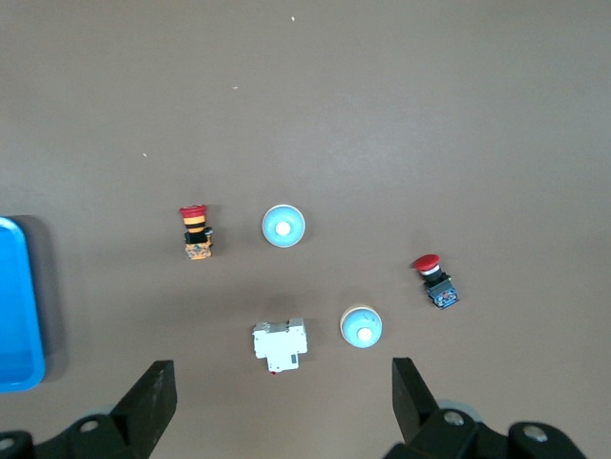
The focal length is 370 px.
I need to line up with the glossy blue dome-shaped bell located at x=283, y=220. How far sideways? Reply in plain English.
20 millimeters left to line up with the glossy blue dome-shaped bell located at x=283, y=220.
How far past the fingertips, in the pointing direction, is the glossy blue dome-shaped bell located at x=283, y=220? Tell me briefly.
368 millimeters forward.
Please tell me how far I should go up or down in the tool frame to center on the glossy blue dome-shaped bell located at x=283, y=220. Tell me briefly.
32 millimeters up in the tool frame.
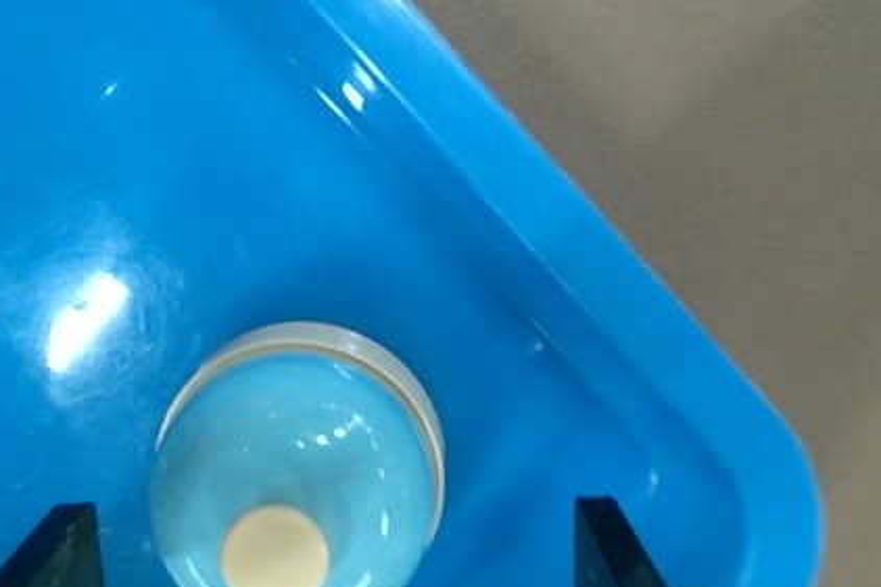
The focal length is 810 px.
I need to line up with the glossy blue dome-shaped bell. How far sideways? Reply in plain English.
7 millimeters left to line up with the glossy blue dome-shaped bell.
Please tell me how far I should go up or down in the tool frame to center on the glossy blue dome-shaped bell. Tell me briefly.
11 millimeters up in the tool frame.
